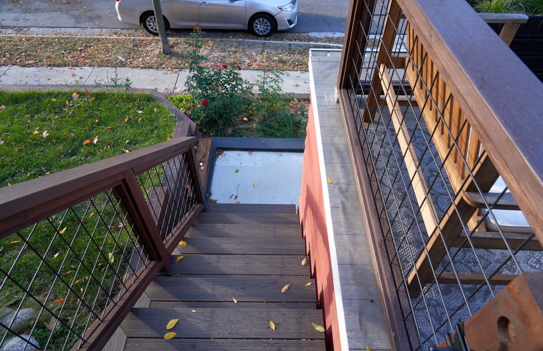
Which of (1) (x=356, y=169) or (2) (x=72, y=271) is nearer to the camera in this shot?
(1) (x=356, y=169)

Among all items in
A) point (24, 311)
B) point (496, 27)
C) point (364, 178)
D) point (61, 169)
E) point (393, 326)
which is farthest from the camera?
point (61, 169)

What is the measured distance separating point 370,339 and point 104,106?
5.21m

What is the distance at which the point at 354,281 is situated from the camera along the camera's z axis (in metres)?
1.76

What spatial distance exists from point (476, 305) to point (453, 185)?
73 cm

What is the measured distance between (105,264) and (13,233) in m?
2.16

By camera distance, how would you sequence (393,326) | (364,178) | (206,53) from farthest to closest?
(206,53) > (364,178) > (393,326)

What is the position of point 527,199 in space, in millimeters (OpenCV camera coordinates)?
(535, 50, 680)

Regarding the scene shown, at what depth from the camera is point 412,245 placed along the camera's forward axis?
1.99 meters

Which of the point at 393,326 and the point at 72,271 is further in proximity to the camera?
the point at 72,271

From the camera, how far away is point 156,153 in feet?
7.14

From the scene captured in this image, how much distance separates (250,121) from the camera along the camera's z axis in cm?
581

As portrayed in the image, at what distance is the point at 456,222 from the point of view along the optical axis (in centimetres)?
141

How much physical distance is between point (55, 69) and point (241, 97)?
434 cm

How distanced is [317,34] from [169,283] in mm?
7917

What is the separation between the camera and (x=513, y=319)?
21.7 inches

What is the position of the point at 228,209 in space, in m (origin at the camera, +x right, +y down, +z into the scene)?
(-0.56, 0.45, 4.24)

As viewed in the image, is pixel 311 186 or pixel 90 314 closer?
pixel 90 314

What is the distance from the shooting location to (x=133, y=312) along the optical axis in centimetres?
215

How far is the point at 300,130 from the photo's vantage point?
18.0 feet

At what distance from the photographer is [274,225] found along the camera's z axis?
3.54 meters

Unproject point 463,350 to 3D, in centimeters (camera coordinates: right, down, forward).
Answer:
(36, 33, 61)

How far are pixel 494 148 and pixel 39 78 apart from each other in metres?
7.88
